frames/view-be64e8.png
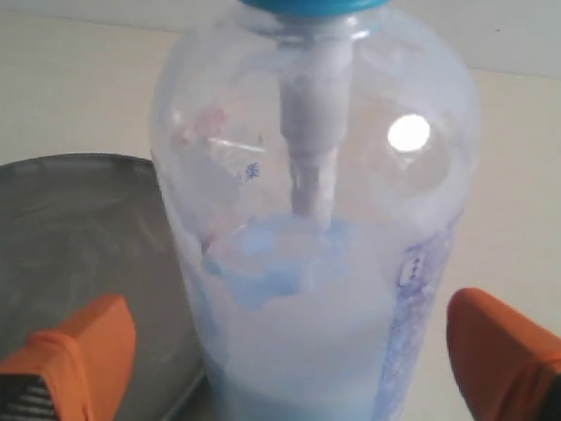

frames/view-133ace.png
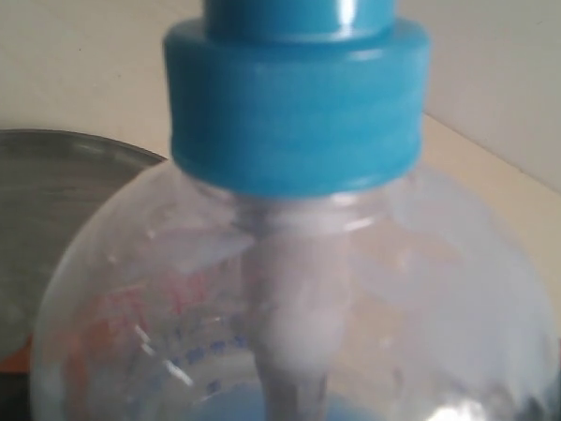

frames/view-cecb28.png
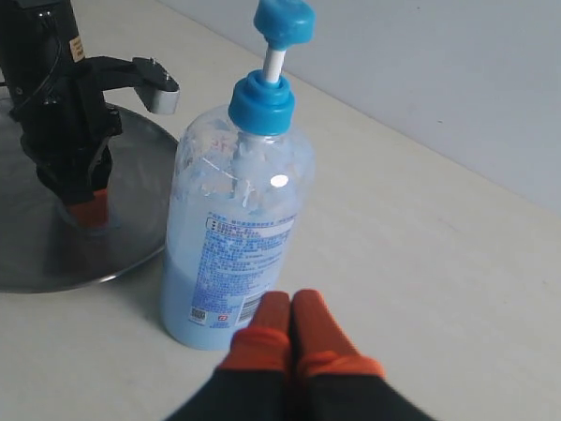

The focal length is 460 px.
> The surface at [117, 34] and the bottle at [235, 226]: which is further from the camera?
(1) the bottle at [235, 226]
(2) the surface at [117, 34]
2
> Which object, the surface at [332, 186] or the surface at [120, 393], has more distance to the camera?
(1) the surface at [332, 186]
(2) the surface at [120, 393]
1
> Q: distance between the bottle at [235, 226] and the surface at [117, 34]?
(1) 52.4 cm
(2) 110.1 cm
1
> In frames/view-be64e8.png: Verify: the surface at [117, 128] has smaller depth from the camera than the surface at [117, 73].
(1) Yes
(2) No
1
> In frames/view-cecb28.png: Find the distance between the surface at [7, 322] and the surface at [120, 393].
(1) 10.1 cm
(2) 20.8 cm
1
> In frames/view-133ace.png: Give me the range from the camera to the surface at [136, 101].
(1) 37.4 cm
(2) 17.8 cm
1
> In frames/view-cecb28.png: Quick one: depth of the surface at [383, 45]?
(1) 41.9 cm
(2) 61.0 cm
2
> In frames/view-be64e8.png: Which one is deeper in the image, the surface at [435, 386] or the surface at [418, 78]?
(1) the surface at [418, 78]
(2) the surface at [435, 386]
1
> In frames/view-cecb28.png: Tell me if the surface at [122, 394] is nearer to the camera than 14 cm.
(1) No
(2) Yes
1
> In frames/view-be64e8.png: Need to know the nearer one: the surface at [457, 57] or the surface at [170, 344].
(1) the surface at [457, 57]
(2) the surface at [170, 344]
2
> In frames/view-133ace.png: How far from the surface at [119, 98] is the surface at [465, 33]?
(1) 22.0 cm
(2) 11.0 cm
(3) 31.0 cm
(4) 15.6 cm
3
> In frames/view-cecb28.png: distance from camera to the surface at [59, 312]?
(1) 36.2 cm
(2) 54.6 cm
1
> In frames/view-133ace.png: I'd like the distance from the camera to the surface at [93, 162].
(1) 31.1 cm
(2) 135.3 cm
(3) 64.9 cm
1
